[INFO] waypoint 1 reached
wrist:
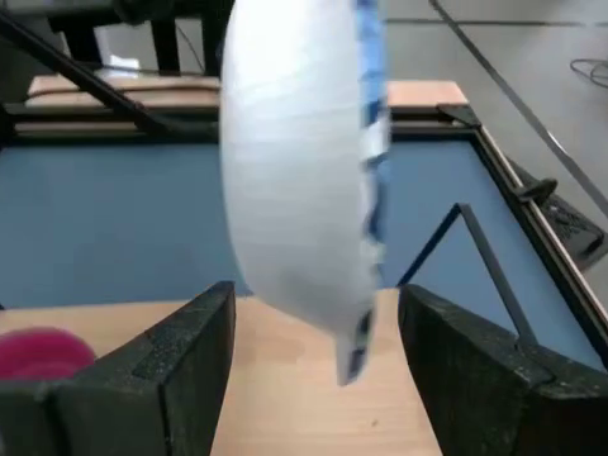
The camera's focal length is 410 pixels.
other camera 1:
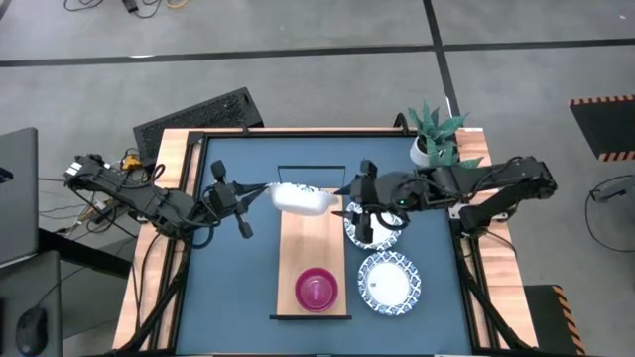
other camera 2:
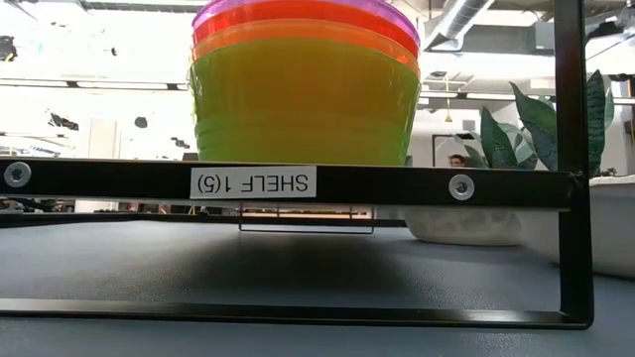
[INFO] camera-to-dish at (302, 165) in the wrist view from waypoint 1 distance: 10.5 cm.
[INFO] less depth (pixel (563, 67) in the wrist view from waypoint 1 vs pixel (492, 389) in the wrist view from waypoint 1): Pixel (492, 389) in the wrist view from waypoint 1.
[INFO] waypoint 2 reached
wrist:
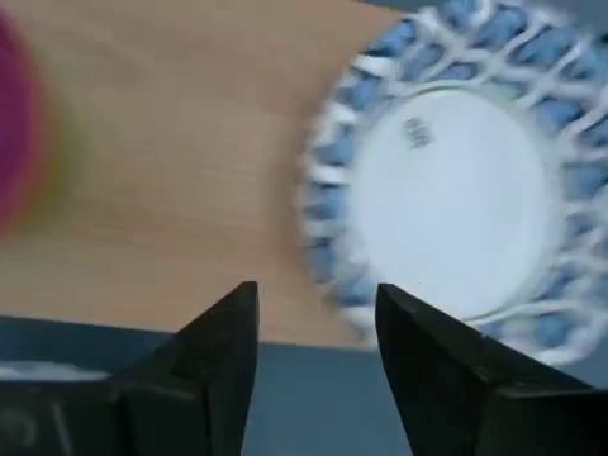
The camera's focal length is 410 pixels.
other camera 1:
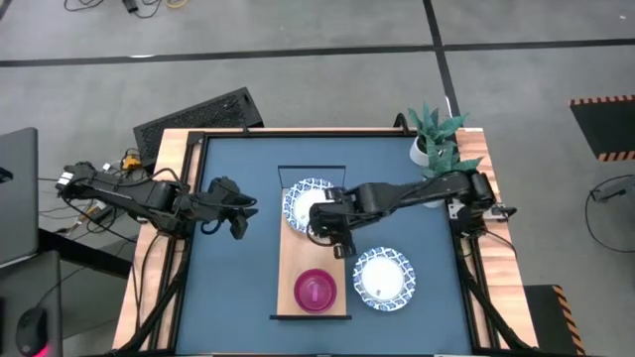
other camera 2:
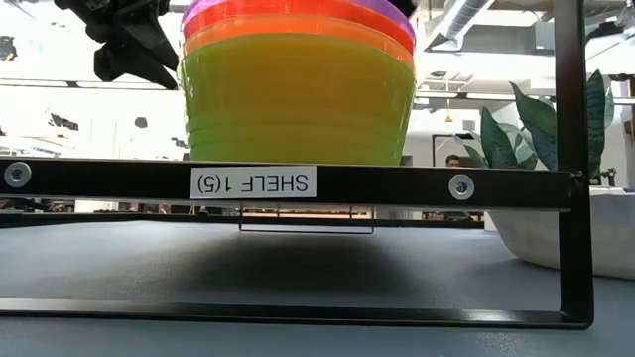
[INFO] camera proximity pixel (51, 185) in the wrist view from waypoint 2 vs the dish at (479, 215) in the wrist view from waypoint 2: Pixel (51, 185) in the wrist view from waypoint 2.
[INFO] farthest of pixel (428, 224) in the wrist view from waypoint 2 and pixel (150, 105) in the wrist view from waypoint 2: Pixel (428, 224) in the wrist view from waypoint 2.
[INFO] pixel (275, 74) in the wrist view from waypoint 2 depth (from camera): 22.7 cm.
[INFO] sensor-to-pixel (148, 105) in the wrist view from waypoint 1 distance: 66.4 cm.
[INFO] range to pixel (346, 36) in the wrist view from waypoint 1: 10.0 cm.
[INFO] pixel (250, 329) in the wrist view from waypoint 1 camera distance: 40.4 cm.
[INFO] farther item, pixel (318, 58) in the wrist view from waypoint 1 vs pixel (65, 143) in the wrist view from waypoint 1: Pixel (65, 143) in the wrist view from waypoint 1.
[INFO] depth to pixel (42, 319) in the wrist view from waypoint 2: 22.0 cm.
